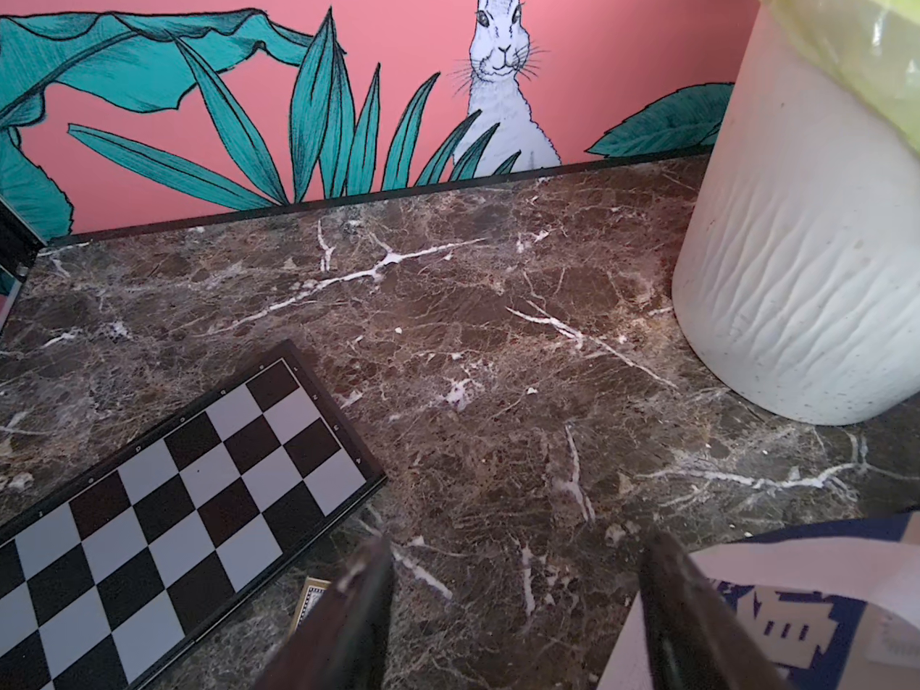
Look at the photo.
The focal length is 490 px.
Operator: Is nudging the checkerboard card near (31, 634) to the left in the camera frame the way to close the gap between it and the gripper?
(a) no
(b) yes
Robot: (a)
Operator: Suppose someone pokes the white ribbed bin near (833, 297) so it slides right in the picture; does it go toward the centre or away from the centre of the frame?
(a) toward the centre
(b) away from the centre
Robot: (b)
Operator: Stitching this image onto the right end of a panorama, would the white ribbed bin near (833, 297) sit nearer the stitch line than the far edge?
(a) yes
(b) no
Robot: (b)
